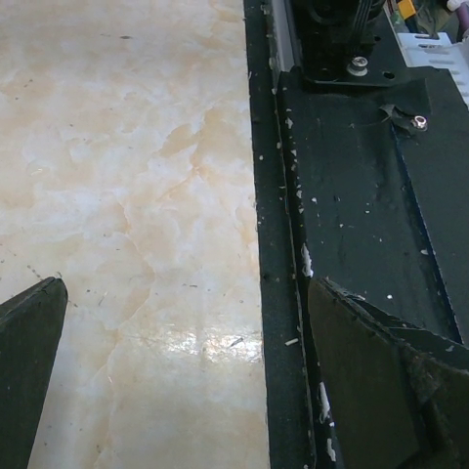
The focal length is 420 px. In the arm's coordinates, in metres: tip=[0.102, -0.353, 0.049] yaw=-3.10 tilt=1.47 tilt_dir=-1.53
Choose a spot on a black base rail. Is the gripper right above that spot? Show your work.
Black base rail: pixel (369, 244)
Where the gripper would land: (185, 332)
Gap right in the image ~ 0.091 m
Gap up in the image ~ 0.045 m
Image right, in the arm's axes = (cos(yaw), sin(yaw)) = (cos(-3.10), sin(-3.10)) = (-0.999, -0.042)
Image up, in the arm's axes = (-sin(yaw), cos(yaw)) = (0.042, -0.999)
Move = gap right * image right + gap up * image up = 0.091 * (-0.999, -0.042) + 0.045 * (0.042, -0.999) = (-0.089, -0.049) m
Goal = tip + move = (0.102, -0.353) + (-0.089, -0.049) = (0.013, -0.402) m
Distance to move = sqrt((-0.089)**2 + (-0.049)**2) = 0.102 m
Lined up (within 0.02 m)? 0.102 >= 0.02, so no
